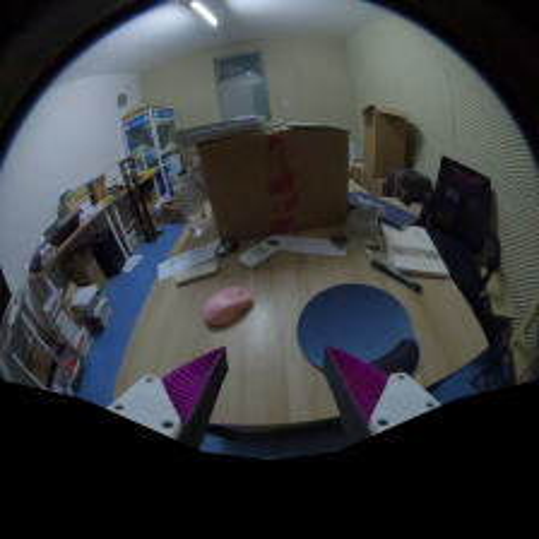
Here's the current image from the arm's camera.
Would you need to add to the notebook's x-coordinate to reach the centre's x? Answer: no
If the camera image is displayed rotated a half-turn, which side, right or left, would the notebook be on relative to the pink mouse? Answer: left
